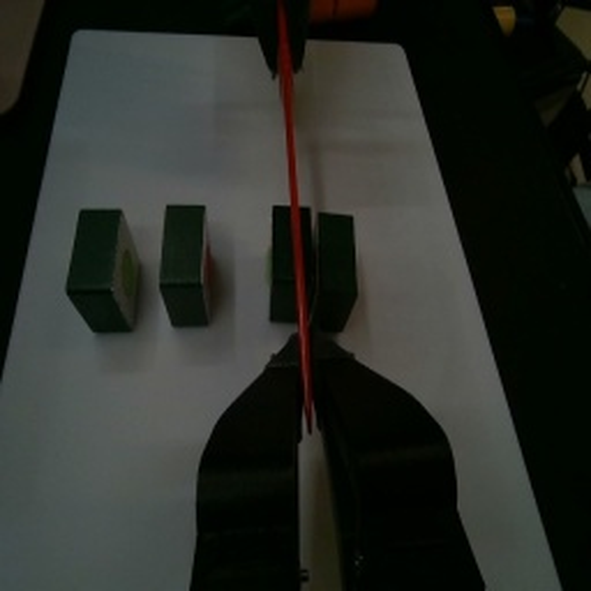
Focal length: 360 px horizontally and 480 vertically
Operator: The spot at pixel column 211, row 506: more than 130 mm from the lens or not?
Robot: No
